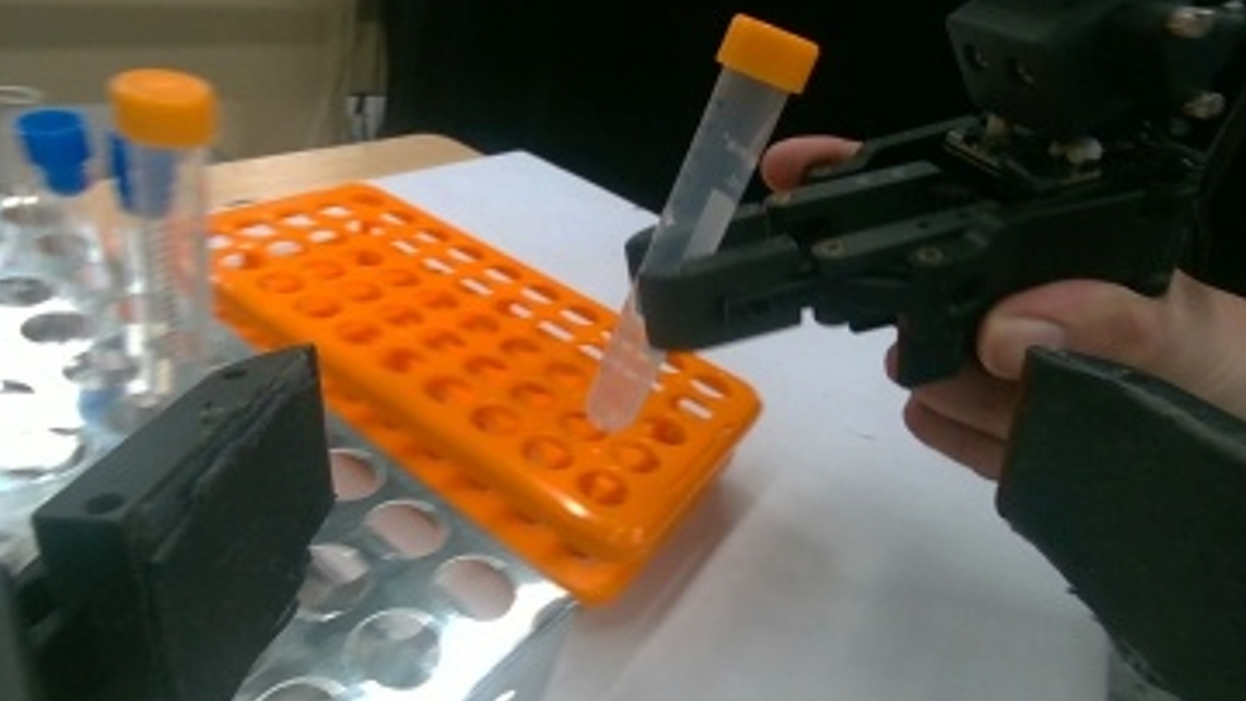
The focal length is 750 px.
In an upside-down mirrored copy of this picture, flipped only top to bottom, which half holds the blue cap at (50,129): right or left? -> left
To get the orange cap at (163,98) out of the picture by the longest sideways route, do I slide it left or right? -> right
